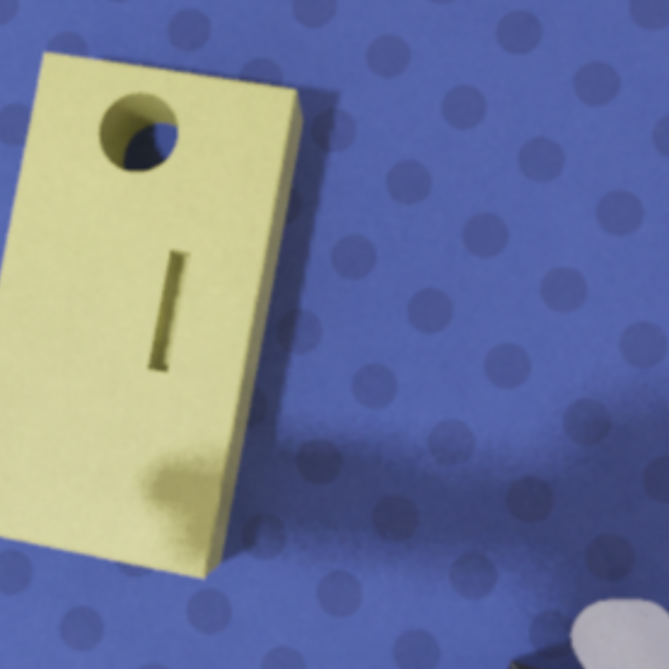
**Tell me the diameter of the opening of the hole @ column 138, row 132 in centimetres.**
1.8

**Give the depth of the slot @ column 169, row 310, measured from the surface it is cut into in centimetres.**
0.7

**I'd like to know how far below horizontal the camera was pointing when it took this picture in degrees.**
85

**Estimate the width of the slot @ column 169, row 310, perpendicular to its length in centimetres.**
0.5

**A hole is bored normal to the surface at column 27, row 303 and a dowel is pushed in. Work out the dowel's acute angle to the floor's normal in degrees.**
0

